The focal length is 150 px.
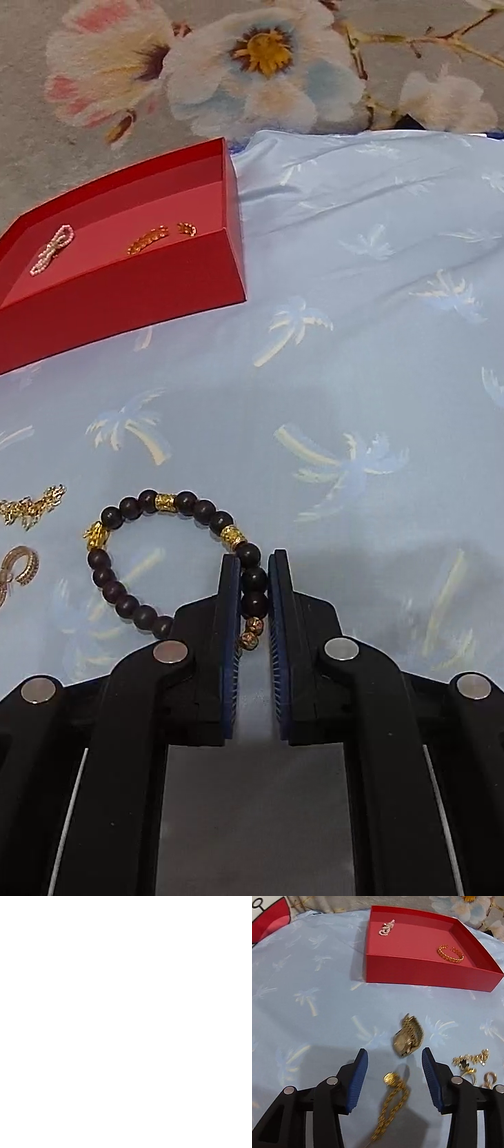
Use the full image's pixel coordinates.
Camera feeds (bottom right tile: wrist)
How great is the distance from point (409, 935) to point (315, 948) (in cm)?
21.1

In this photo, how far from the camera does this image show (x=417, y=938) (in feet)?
0.992

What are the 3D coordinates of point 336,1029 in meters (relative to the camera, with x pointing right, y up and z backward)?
(-0.046, -0.009, -0.163)

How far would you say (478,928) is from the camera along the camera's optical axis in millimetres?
404

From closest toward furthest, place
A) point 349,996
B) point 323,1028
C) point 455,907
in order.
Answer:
point 323,1028 → point 349,996 → point 455,907

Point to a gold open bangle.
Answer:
(451, 954)

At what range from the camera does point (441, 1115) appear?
113mm

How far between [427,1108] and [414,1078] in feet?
0.105

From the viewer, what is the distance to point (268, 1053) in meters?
0.135

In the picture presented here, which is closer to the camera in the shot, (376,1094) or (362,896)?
(376,1094)

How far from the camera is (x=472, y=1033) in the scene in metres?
0.172

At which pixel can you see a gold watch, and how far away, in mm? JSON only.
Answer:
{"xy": [408, 1040], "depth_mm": 141}

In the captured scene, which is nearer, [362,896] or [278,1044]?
[278,1044]

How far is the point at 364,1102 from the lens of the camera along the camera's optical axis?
12.0 cm

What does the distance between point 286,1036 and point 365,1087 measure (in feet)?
0.340

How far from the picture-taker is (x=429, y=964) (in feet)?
0.605

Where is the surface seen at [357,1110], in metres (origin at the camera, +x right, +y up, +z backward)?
(-0.019, -0.076, -0.116)

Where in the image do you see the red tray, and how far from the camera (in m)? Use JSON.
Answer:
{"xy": [431, 974], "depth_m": 0.200}

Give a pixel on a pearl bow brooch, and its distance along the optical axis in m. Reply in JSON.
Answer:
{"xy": [386, 927], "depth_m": 0.298}

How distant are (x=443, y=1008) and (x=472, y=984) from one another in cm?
8.4

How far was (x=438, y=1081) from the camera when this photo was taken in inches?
2.80

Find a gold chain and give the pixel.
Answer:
[393,1091]
